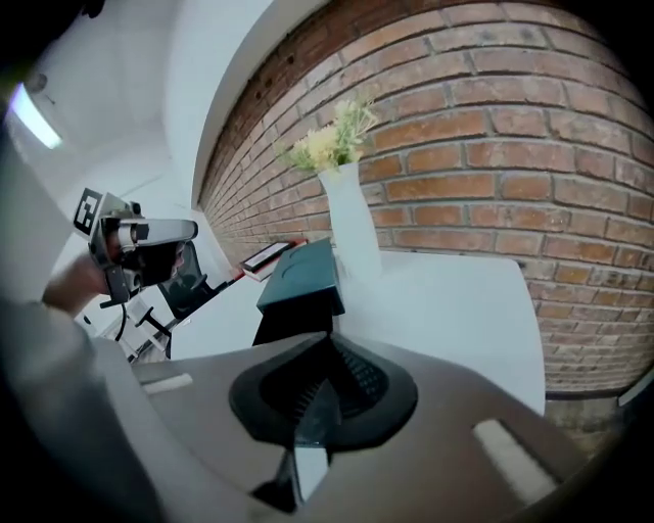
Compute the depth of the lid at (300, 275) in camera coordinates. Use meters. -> 0.309 meters
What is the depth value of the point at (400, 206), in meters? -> 0.338 meters
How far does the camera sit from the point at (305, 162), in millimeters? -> 250 millimeters
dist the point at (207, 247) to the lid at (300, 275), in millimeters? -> 2670 millimeters
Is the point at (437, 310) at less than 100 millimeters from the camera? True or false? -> false
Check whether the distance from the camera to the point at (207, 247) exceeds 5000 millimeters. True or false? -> false
